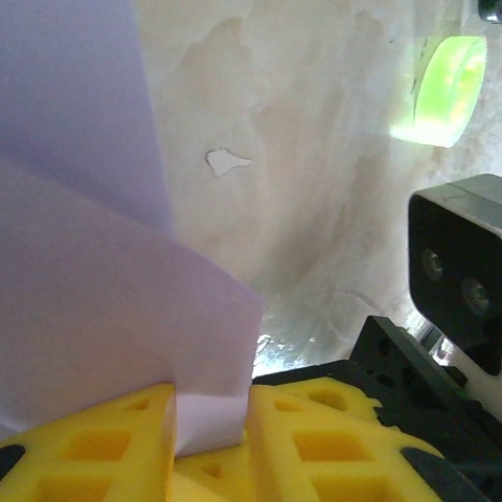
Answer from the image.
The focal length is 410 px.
sideways and vertical correction to aim the gripper at the thin pale lilac paper sheet near column 35, row 305?
a) 3.1 cm right / 3.2 cm down
b) 3.1 cm right / 3.2 cm up
c) 3.1 cm left / 3.2 cm up
d) 3.1 cm left / 3.2 cm down
=> c
Estimate depth: the thin pale lilac paper sheet near column 35, row 305.
a) 14.3 cm
b) 10.2 cm
c) 5.2 cm
d) 7.3 cm
=> d
